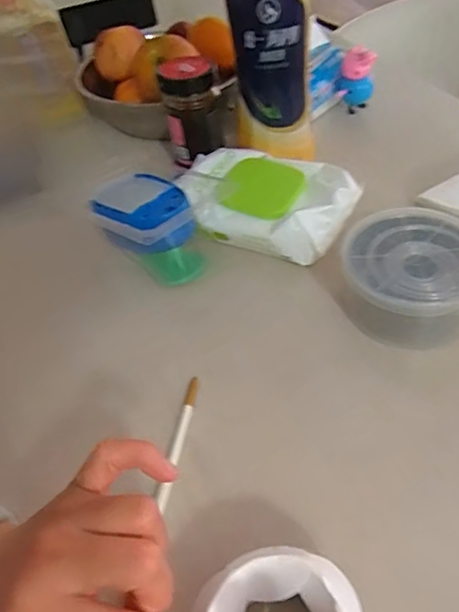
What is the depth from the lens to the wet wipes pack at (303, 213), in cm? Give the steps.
Opposite edges: (178, 177), (344, 226)
Actual size across the view ≈ 17.6 cm
Apparent size = √((344 - 178)² + (226 - 177)²) = 173 px
Focal length ≈ 520 px
Distance from the camera = focal length · actual size / apparent size = 520 · 17.6 / 173 = 52.9 cm
